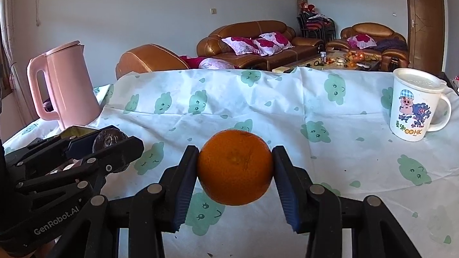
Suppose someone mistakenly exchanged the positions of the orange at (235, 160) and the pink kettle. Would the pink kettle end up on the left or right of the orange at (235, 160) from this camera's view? right
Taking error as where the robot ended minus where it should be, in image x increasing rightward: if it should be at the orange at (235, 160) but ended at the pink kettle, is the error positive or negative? negative
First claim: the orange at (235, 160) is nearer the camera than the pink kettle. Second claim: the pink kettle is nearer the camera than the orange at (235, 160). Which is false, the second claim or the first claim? the second claim
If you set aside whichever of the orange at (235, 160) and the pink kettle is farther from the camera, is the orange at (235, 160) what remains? yes
